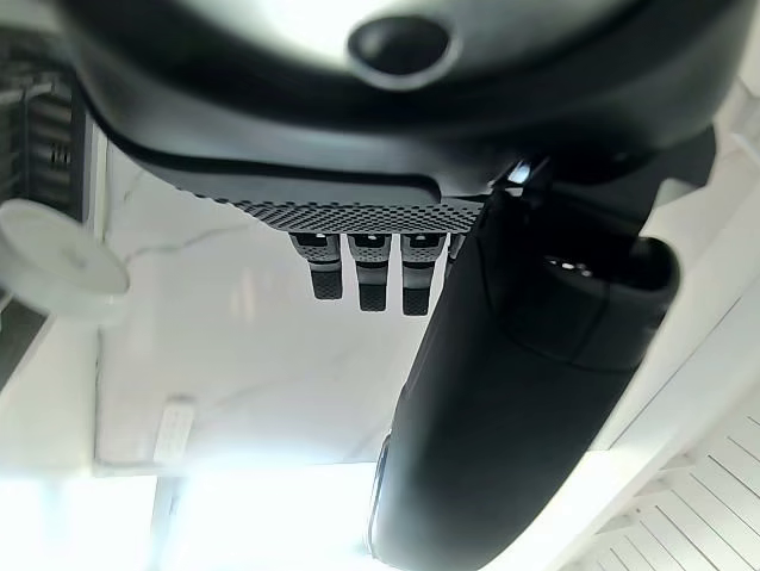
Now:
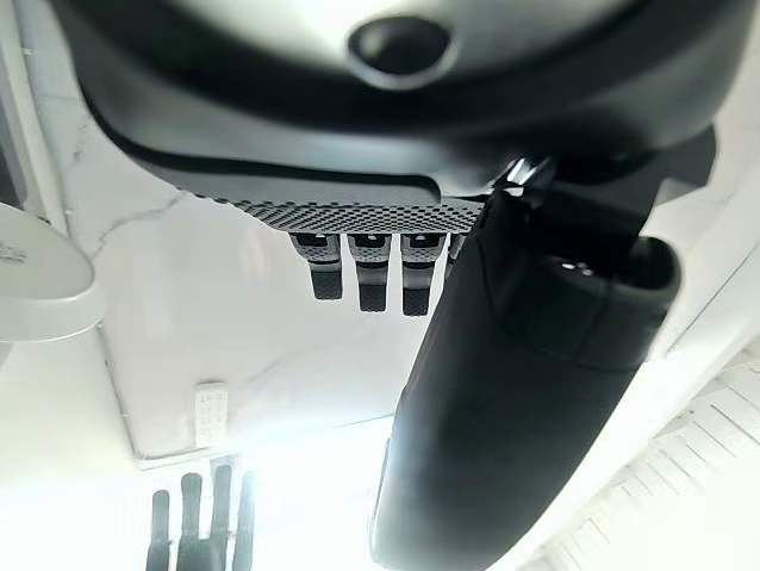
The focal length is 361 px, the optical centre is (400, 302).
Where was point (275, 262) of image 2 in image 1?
[264, 301]
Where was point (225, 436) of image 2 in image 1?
[183, 456]
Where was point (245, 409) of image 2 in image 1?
[207, 433]
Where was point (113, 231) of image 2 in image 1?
[138, 255]
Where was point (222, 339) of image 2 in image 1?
[202, 360]
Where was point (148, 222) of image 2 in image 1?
[168, 252]
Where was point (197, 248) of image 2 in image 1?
[202, 279]
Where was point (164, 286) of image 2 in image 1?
[166, 306]
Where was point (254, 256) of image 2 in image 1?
[247, 293]
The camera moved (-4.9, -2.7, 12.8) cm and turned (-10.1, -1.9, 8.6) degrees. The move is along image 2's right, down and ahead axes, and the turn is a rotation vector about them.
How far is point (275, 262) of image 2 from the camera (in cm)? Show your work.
Same point in image 1: (264, 301)
Lens distortion: small
Without the rotation = (264, 301) rotated by (10.1, 1.9, -8.6) degrees = (273, 257)
Disparity in y = 257 - 262 = -5 px, too small to triangulate
Estimated depth ≈ 72.7 cm
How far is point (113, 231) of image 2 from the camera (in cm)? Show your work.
Same point in image 1: (138, 255)
Lens distortion: small
Without the rotation = (138, 255) rotated by (10.1, 1.9, -8.6) degrees = (140, 230)
Disparity in x = 140 - 113 = 27 px
Pixels from centre = 140 - 400 = -260 px
Depth = (focal length × move right - pixels from centre × move ahead) / disparity = (361 × (-4.9) - (-260) × 12.8) / 27 = (-1768.9 - (-3328)) / 27 = 1559.1 / 27 = 57.7 cm
